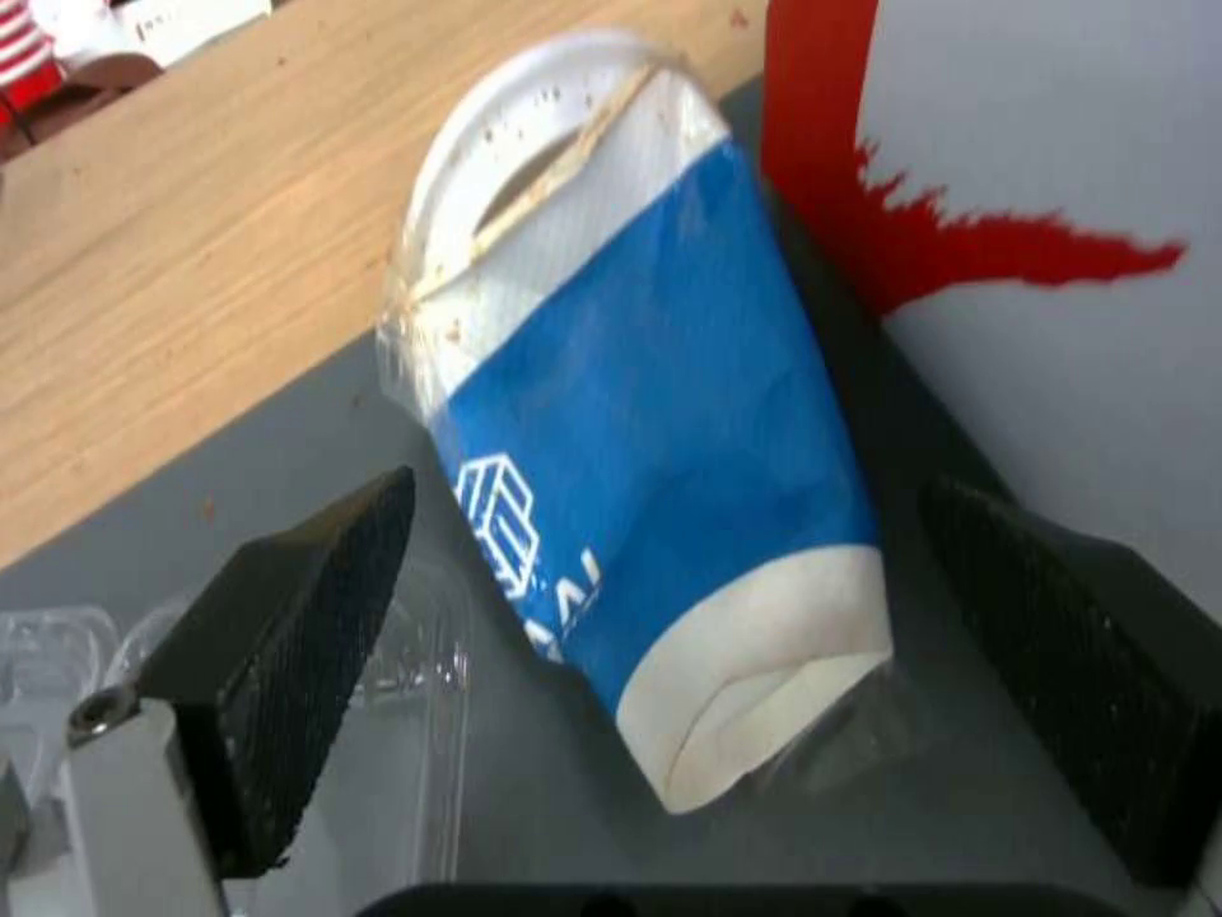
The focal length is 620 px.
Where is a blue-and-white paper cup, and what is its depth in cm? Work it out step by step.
Pixel: (651, 422)
Endpoints: (455, 497), (822, 362)
Span in the image = √((822 − 455)² + (497 − 362)²) = 391 px
True span ≈ 8.8 cm
Distance from the camera = focal length × true span ÷ span in the image = 620 × 8.8 ÷ 391 = 14.0 cm
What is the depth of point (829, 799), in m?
0.144
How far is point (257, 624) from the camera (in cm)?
7.7
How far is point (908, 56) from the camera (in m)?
0.126
